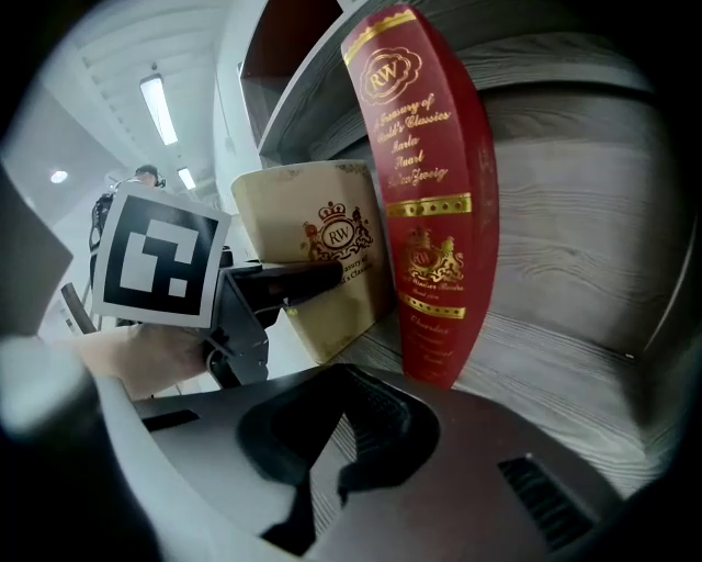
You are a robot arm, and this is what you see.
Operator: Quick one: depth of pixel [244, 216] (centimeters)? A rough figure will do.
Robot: 12
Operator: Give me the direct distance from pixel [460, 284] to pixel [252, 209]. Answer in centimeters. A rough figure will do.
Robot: 16
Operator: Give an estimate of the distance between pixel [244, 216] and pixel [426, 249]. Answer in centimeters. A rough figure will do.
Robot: 14
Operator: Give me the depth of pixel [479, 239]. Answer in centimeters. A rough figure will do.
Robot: 8
